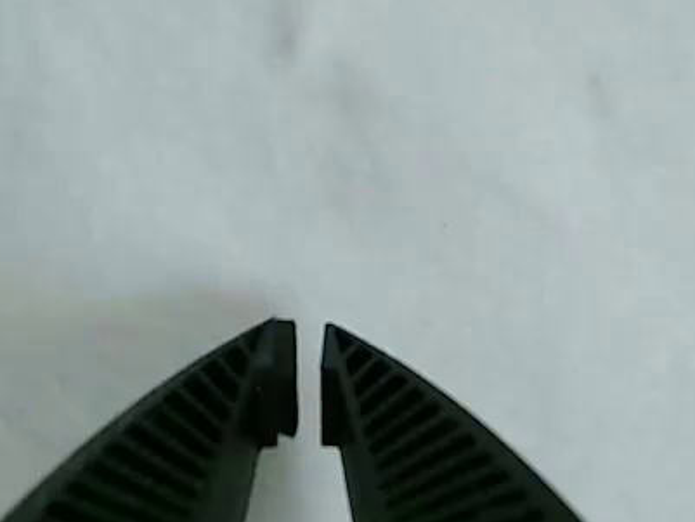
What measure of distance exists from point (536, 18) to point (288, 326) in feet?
0.241

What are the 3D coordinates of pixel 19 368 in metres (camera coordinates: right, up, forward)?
(-0.062, -0.020, 0.148)

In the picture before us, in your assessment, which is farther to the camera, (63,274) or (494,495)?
(63,274)

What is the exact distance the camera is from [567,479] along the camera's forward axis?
0.450 feet

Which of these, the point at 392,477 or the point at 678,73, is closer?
the point at 392,477

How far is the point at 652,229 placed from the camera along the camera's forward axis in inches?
5.52

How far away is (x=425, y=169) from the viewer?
145 millimetres

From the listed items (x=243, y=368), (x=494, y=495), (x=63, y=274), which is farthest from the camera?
(x=63, y=274)

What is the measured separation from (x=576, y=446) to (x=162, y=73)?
0.338 ft

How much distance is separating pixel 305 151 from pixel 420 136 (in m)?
0.022

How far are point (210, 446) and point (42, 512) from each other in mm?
22

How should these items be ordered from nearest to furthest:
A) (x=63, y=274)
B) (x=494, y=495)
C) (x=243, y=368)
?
(x=494, y=495) < (x=243, y=368) < (x=63, y=274)

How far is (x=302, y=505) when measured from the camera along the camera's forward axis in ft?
0.461

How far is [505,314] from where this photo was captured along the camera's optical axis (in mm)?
141

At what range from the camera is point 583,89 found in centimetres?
14.4

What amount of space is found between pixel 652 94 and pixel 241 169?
7.7 centimetres

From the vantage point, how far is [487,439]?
103 mm

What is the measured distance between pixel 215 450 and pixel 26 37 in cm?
9.9

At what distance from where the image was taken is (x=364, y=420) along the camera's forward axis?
107mm

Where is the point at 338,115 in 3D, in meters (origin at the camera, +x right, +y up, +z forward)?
(-0.002, 0.028, 0.147)

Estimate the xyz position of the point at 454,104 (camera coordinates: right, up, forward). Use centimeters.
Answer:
(2.0, 2.9, 14.5)

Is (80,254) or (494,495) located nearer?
(494,495)

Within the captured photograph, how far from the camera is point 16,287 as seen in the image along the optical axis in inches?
5.89
